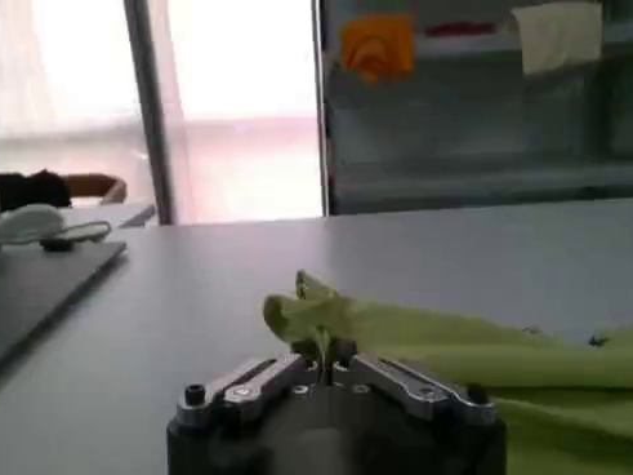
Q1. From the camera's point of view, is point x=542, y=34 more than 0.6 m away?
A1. yep

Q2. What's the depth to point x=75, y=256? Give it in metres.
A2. 0.48 m.

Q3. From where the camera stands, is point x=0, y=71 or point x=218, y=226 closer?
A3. Closer: point x=218, y=226

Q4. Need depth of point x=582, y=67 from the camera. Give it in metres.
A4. I'd estimate 1.45 m.

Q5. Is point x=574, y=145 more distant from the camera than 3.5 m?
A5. nope

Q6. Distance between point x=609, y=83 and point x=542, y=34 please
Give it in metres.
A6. Approximately 0.52 m.

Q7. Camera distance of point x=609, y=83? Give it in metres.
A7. Somewhere near 1.42 m.

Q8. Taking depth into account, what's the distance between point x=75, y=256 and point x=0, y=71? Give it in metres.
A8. approx 1.73 m

